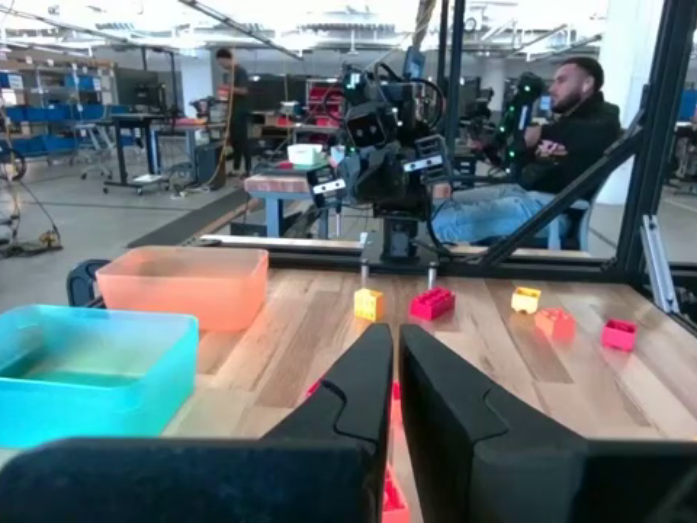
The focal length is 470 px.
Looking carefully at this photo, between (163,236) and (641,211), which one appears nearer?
(641,211)

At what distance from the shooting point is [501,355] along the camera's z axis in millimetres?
516

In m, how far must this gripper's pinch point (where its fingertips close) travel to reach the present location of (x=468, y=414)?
0.044

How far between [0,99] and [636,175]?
5099 mm

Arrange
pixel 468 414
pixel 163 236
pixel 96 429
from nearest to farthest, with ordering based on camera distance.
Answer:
pixel 468 414 → pixel 96 429 → pixel 163 236

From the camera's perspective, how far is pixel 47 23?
4.474 metres

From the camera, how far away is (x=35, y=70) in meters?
4.391

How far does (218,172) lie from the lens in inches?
191.35

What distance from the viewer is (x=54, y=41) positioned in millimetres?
4568

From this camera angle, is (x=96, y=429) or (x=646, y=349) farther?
(x=646, y=349)

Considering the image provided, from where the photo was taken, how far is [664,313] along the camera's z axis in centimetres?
62.4

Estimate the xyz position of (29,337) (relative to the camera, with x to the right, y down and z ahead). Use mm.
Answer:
(-311, 74, 461)

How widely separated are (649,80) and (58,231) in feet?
14.556

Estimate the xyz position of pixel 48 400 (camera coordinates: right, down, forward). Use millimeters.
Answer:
(-214, 99, 337)

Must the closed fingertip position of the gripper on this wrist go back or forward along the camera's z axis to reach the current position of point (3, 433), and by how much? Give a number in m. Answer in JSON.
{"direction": "forward", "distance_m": 0.247}

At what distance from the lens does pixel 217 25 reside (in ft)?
14.466

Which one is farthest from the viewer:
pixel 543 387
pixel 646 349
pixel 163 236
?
pixel 163 236

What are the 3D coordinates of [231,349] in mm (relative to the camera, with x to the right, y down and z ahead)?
(-130, 97, 524)

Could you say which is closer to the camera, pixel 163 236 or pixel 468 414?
pixel 468 414

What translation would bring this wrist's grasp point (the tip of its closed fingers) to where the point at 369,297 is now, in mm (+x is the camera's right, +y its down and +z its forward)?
(14, 25, 484)

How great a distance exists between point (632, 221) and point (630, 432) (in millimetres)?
429

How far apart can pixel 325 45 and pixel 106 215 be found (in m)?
2.613

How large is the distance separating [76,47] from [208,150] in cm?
156.5

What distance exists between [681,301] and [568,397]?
1.474 ft

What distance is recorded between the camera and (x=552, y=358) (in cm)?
50.9

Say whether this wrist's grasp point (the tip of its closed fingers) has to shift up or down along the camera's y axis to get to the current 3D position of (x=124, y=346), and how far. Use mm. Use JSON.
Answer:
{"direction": "down", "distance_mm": 63}

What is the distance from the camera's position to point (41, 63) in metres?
4.378
